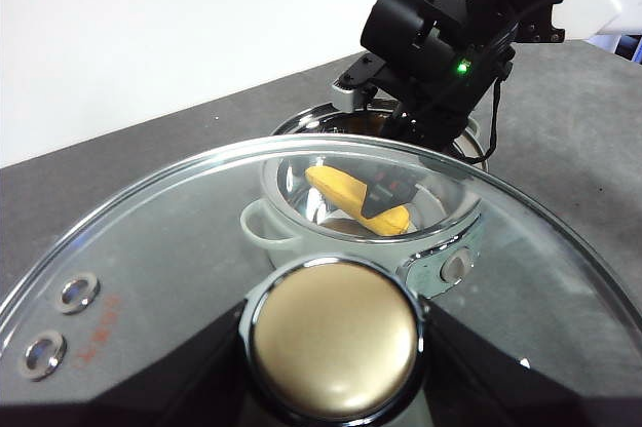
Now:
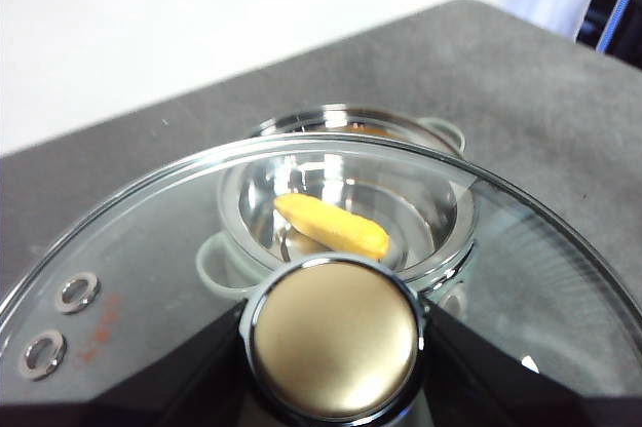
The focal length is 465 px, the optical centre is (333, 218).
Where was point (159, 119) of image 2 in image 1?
[212, 115]
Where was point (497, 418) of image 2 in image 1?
on the gripper
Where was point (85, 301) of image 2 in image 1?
moved
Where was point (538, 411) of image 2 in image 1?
on the gripper
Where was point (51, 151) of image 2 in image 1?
[120, 140]
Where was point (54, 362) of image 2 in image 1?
moved
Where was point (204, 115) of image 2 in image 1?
[251, 112]
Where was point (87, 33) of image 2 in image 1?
[155, 38]
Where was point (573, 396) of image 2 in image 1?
on the gripper
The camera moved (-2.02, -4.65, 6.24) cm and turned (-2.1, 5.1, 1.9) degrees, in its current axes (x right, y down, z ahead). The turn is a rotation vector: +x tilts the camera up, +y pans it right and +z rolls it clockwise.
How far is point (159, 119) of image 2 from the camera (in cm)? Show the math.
Same point in image 1: (212, 115)
Lens distortion: small
With the camera's turn undone = (212, 115) rotated by (2.1, -5.1, -1.9) degrees = (162, 99)
Shift in y = 99 - 119 = -20 px
Pixels from centre = 99 - 218 = -119 px
Depth = (focal length * move down - pixels from centre * move ahead) / shift = (465 * (-4.65) - (-119) * 6.24) / (-20) = (-2162.25 - (-742.56)) / (-20) = -1419.69 / (-20) = 71.0 cm
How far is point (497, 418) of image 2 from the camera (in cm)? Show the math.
Same point in image 1: it moves with the camera, so can't triangulate
Depth ~ 7.9 cm
